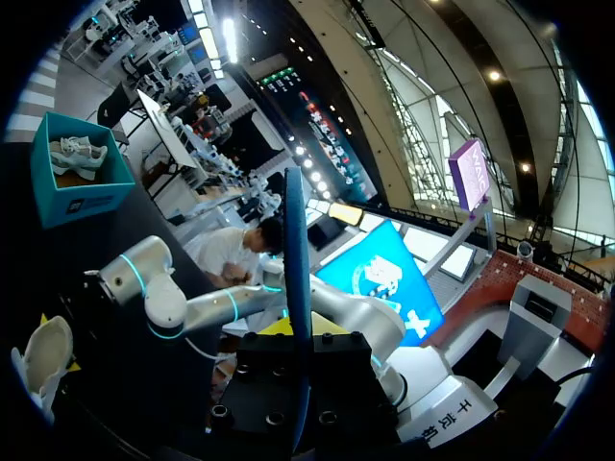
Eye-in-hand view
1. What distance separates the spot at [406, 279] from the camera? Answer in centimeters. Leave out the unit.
131.1
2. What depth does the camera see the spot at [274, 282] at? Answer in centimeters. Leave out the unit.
60.1
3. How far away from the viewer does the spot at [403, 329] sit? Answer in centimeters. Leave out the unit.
29.3
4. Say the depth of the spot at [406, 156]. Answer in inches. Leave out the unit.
216.7
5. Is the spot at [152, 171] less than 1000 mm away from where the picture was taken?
No.
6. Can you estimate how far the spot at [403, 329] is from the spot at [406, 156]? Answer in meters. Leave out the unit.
6.589
